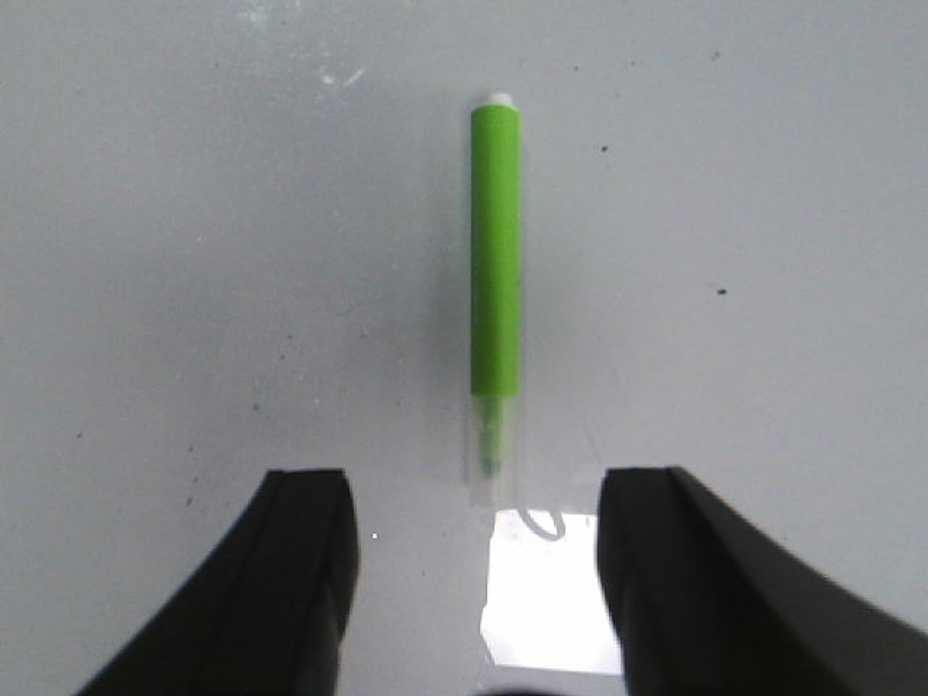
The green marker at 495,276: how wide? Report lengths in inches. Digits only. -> 0.7
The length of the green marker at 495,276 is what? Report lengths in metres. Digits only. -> 0.131
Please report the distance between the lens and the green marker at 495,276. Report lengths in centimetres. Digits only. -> 24.2
